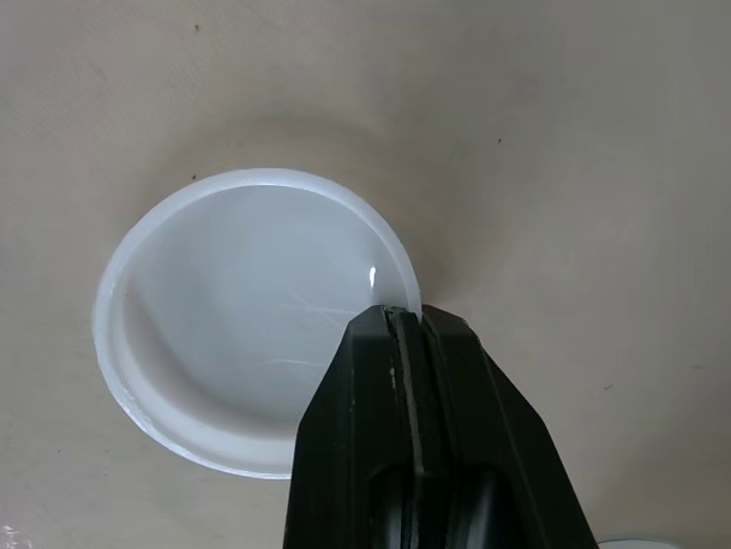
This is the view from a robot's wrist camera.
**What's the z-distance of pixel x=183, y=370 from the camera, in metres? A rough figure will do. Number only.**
0.10

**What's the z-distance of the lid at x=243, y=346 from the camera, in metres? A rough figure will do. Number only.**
0.10

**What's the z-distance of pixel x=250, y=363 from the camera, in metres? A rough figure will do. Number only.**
0.10

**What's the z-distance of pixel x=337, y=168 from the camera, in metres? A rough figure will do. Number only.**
0.09

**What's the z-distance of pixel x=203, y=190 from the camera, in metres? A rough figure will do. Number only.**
0.09

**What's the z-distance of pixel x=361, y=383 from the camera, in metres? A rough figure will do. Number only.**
0.07

